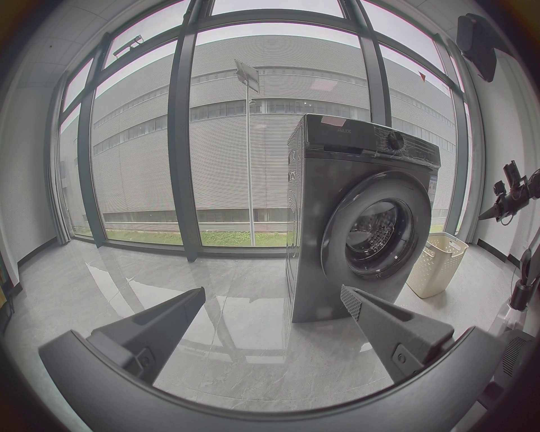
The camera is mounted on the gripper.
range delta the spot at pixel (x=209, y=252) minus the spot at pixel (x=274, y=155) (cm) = 15.9
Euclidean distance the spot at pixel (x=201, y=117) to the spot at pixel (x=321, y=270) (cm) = 121.8
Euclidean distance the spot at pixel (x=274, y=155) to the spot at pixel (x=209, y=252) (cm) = 91.8
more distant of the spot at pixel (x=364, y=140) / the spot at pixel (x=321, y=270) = spot at pixel (x=321, y=270)
